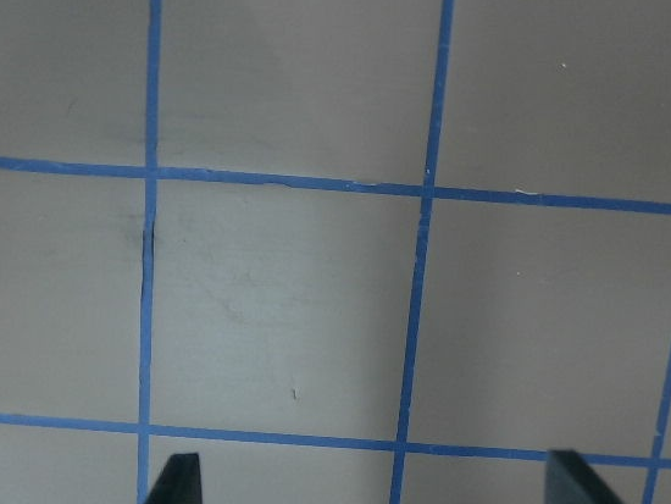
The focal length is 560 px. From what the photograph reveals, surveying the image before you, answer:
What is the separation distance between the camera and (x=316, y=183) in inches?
19.38

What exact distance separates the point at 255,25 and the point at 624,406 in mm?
475

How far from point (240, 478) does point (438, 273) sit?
0.27m

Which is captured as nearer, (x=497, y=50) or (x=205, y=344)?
(x=497, y=50)

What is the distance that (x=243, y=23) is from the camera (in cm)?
47.2

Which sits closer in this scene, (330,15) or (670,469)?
(330,15)

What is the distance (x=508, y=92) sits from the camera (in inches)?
19.01

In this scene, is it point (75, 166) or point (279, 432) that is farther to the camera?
point (279, 432)

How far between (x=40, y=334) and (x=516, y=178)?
0.45 metres

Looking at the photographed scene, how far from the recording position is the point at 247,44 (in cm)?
47.5

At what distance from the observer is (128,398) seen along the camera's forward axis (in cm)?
51.9

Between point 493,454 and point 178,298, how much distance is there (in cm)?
32.7

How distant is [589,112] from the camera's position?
48.6cm

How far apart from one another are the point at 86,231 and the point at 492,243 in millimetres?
360

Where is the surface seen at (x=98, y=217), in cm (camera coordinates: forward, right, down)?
(49.5, -20.9, -3.0)

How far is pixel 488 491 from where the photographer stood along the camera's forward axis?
0.54 m

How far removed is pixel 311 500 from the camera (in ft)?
1.76

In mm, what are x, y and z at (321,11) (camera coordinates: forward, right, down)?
(472, -12, -200)

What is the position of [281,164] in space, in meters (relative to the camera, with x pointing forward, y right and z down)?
(0.490, -0.047, -0.076)

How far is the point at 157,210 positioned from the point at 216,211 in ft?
0.17

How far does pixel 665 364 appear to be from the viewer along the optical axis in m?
0.52
